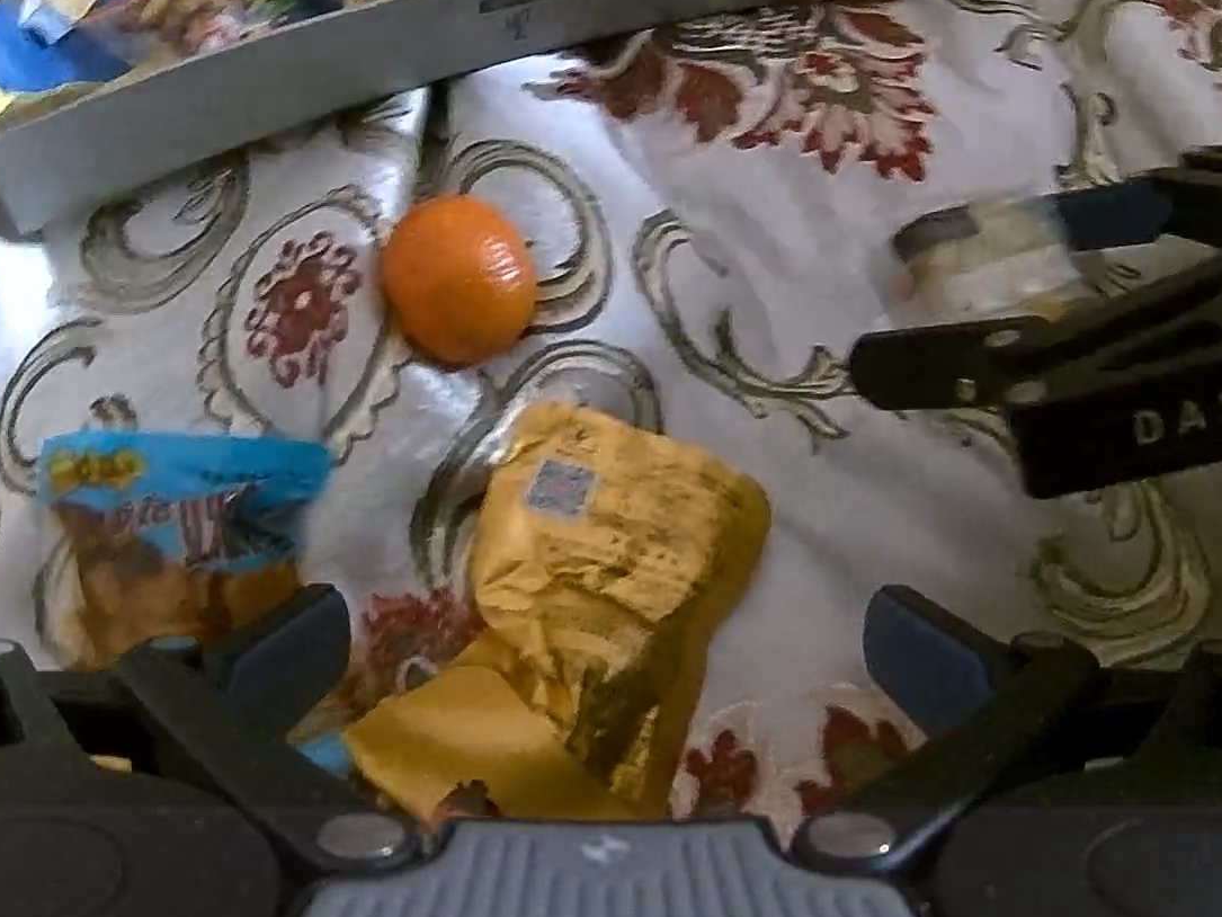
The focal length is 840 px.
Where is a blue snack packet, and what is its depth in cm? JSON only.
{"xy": [185, 510], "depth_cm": 15.5}
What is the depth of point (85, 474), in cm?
15.7
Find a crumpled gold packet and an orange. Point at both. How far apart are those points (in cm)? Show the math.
Crumpled gold packet: at (613, 578), depth ≈ 16.3 cm
Orange: at (461, 279), depth ≈ 17.4 cm
Difference in the image plane ≈ 6.9 cm
Depth difference = 17.4 - 16.3 = 1.1 cm
Straight-line distance = √(difference in the image plane² + depth difference²) = √(6.9² + 1.1²) = 7.0 cm
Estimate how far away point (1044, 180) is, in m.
0.244
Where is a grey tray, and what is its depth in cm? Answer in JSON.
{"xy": [433, 43], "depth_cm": 23.0}
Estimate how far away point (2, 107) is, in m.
0.192
